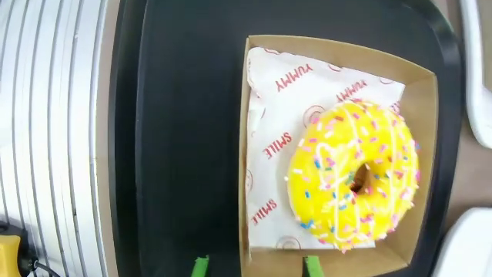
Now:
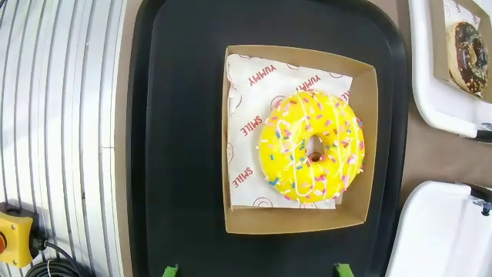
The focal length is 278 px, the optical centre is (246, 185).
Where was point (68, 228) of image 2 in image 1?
[59, 247]
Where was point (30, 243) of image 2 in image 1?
[19, 264]
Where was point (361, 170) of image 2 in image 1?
[412, 204]
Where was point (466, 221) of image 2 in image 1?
out of view
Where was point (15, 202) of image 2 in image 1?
[2, 217]
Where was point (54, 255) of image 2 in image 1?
[46, 275]
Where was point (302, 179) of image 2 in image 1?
[344, 221]
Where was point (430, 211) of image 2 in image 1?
[470, 240]
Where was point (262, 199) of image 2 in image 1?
[287, 238]
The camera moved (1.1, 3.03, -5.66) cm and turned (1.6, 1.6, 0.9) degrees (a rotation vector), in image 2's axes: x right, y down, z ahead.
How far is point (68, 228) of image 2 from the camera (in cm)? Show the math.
In image 1: (59, 247)
Lens distortion: too large to triangulate
Estimated depth ≈ 35.0 cm
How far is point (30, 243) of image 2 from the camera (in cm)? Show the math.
In image 1: (19, 264)
Lens distortion: too large to triangulate
Estimated depth ≈ 31.5 cm
